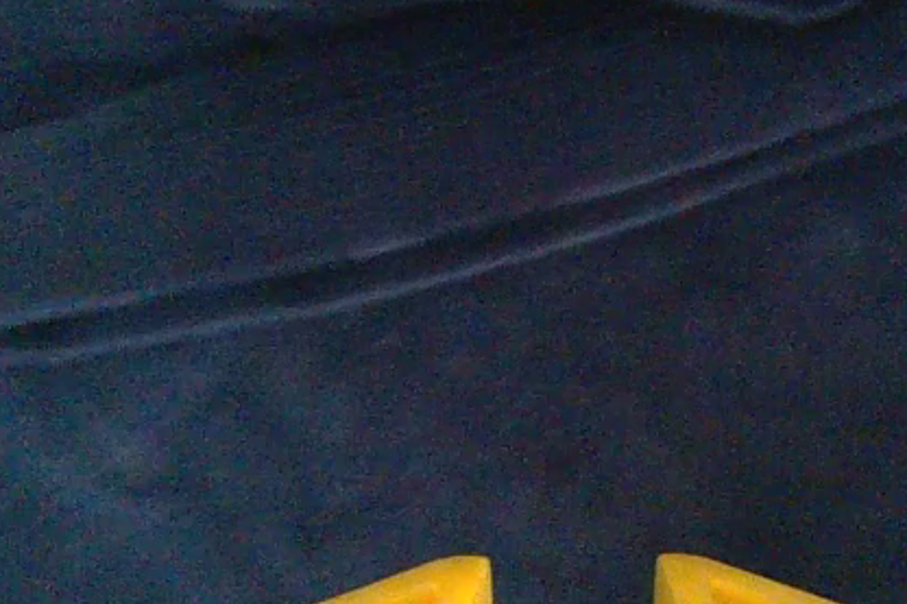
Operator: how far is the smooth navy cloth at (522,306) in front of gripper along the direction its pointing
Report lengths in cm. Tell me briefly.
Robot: The approach-axis offset between the TCP and the smooth navy cloth at (522,306) is 4.3 cm.
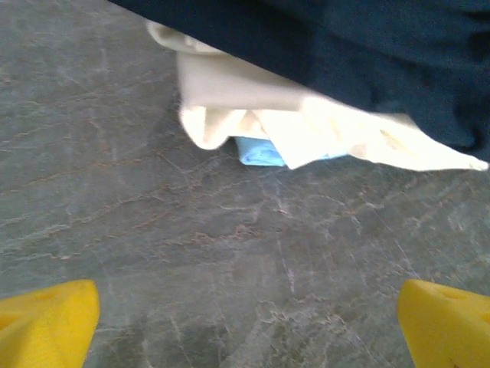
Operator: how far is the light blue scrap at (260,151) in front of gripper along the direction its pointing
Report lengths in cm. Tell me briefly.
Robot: The approach-axis offset between the TCP and the light blue scrap at (260,151) is 9.0 cm.
